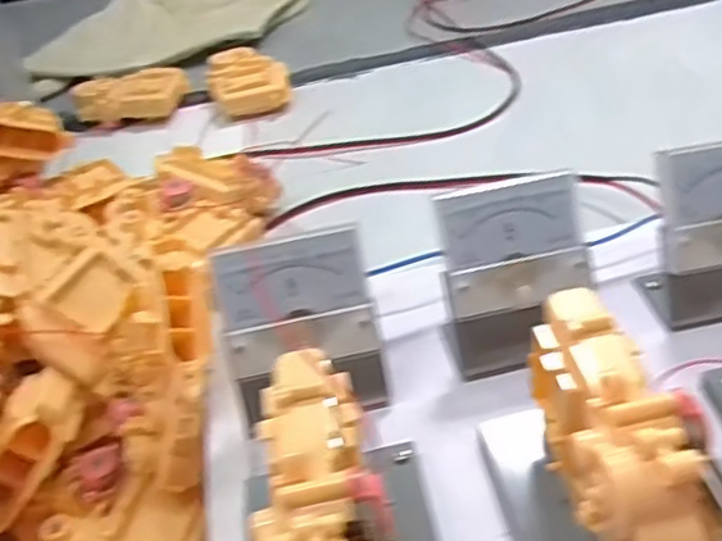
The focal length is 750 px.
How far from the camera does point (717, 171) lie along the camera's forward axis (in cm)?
32.9

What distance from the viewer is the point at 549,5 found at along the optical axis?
2.711ft

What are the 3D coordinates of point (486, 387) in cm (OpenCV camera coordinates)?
(5.6, 5.2, 33.2)

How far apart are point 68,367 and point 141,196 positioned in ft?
0.486

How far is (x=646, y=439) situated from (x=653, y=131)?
480 mm

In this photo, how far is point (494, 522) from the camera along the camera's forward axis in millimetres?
287

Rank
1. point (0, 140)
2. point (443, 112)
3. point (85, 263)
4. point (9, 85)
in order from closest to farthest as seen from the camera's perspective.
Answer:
point (85, 263) → point (0, 140) → point (9, 85) → point (443, 112)

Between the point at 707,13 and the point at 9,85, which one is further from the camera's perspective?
the point at 707,13

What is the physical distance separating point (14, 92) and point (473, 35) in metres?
0.435

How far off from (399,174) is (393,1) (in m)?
0.348

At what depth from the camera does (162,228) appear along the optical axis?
461 millimetres

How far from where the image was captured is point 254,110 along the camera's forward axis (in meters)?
0.680

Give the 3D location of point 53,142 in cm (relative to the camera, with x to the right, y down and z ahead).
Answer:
(-20.9, -8.7, 52.7)

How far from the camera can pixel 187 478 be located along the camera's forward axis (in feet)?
1.134

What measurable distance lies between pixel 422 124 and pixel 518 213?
34.5cm

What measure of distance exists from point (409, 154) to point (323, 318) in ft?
1.088

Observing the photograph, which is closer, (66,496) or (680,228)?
(680,228)

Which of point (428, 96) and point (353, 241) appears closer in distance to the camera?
point (353, 241)

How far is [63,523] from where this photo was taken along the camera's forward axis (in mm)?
356

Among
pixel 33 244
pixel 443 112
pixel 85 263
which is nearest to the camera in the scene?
pixel 85 263

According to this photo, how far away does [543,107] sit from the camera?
661 mm

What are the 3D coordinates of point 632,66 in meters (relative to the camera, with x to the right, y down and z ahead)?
(0.257, -0.194, 0.699)

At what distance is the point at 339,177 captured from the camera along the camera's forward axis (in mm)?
601
